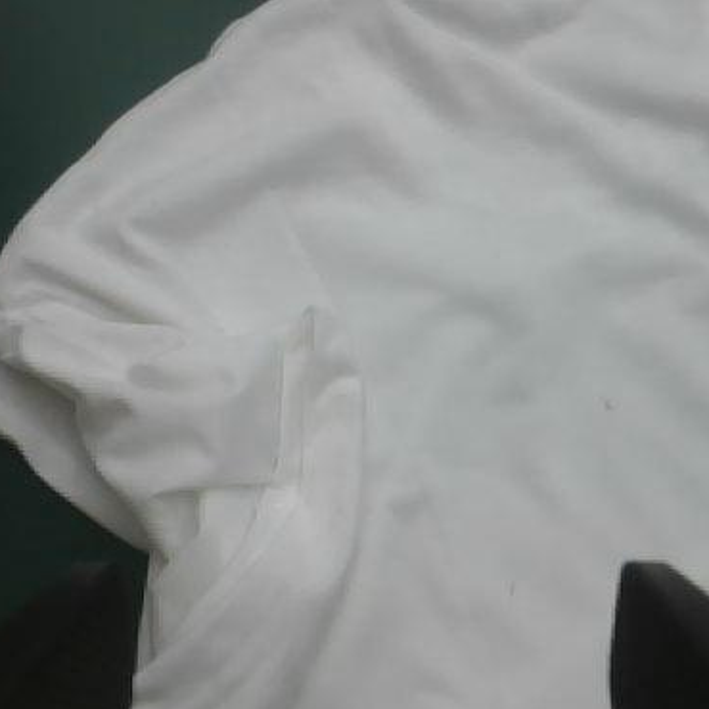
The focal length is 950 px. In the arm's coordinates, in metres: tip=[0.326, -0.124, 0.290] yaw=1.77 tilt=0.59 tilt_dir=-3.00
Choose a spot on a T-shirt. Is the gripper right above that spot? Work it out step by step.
T-shirt: at (495, 284)
Going straight down, the gripper lands at: (359, 610)
Offset right in the image ≈ 0.048 m
Offset up in the image ≈ 0.102 m
Image right, in the arm's axes = (cos(yaw), sin(yaw)) = (cos(1.77), sin(1.77)) = (-0.198, 0.980)
Image up, in the arm's axes = (-sin(yaw), cos(yaw)) = (-0.980, -0.198)
Move = offset right × image right + offset up × image up = 0.048 × (-0.198, 0.980) + 0.102 × (-0.980, -0.198) = (-0.109, 0.027) m
Target = tip + move = (0.326, -0.124) + (-0.109, 0.027) = (0.217, -0.097) m
Length of the move = √((-0.109)² + 0.027²) = 0.112 m
Lined up (within 0.02 m)? 0.112 ≥ 0.02, so no
